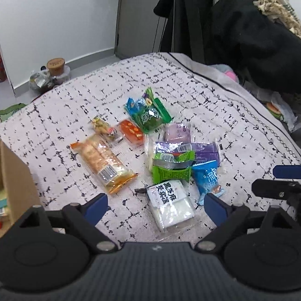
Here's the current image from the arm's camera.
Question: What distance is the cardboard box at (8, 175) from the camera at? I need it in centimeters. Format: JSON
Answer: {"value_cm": 13.8}

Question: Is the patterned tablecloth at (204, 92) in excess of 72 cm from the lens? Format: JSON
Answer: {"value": false}

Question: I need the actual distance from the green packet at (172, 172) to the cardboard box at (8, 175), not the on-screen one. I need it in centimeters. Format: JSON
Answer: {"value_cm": 20.0}

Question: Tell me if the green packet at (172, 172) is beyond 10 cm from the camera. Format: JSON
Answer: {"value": true}

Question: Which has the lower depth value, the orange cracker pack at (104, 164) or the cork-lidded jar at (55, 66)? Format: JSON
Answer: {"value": "orange cracker pack"}

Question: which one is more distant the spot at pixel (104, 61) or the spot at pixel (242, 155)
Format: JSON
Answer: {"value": "spot at pixel (104, 61)"}

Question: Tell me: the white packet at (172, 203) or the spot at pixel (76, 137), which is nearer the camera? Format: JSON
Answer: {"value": "white packet at (172, 203)"}

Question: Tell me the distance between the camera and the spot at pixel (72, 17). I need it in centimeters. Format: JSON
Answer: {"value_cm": 86.1}

